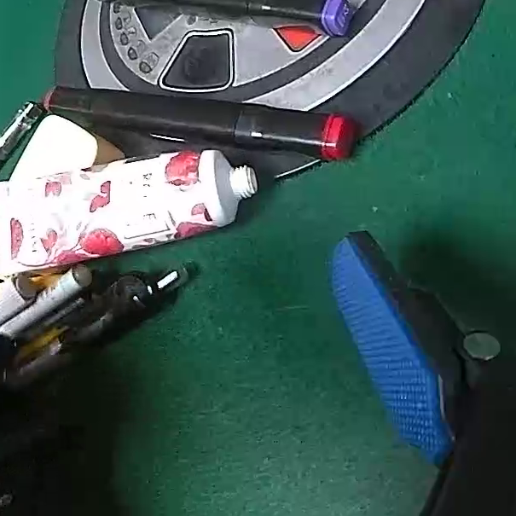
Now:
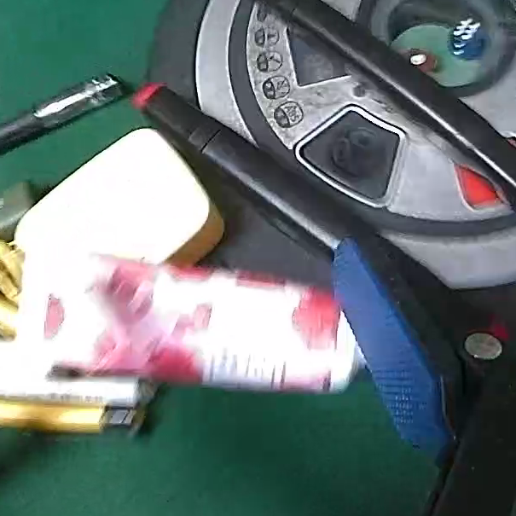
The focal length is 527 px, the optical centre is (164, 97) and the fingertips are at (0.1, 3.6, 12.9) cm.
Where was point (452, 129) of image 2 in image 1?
[262, 6]
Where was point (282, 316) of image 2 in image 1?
[159, 173]
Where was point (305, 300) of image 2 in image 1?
[174, 158]
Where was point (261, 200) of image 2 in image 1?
[143, 125]
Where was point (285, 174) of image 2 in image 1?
[154, 99]
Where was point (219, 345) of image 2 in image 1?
[123, 212]
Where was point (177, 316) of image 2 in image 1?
[90, 199]
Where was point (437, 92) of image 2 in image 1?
out of view
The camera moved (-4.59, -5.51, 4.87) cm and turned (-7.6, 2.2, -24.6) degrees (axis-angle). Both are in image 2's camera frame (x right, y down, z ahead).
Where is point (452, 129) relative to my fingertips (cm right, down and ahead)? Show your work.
In image 1: (262, 6)
Lens distortion: too large to triangulate
Estimated depth ≈ 14.5 cm
Right of the camera ≈ 8.9 cm
Down from the camera ≈ 1.0 cm
From the fingertips = (right, down, depth) - fingertips = (8.9, 1.0, 14.5) - (0.1, 3.6, 12.9) = (8.8, -2.6, 1.6) cm
Between the fingers? no
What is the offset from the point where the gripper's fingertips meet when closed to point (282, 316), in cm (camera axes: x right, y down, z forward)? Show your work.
In image 1: (159, 173)
Lens distortion: too large to triangulate
Estimated depth ≈ 12.5 cm
Right of the camera ≈ 3.0 cm
Down from the camera ≈ 5.7 cm
From the fingertips = (right, down, depth) - fingertips = (3.0, 5.7, 12.5) - (0.1, 3.6, 12.9) = (2.9, 2.1, -0.4) cm
Between the fingers? no
